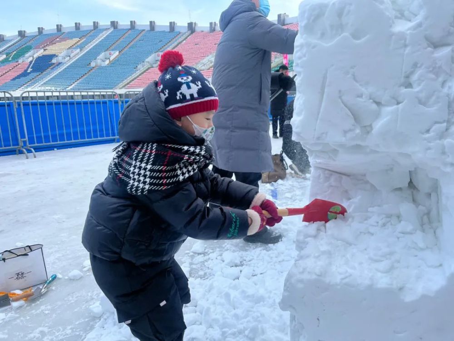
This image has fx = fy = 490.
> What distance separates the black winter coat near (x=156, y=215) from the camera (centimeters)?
154.8 cm
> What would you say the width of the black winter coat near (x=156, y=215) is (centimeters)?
48.6 cm
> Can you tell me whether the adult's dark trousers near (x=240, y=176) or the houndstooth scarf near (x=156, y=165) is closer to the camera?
The houndstooth scarf
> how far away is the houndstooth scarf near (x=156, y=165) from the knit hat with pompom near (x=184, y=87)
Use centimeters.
25.7 cm
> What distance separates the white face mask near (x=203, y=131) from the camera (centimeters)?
160.5 cm
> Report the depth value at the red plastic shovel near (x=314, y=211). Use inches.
60.1 in
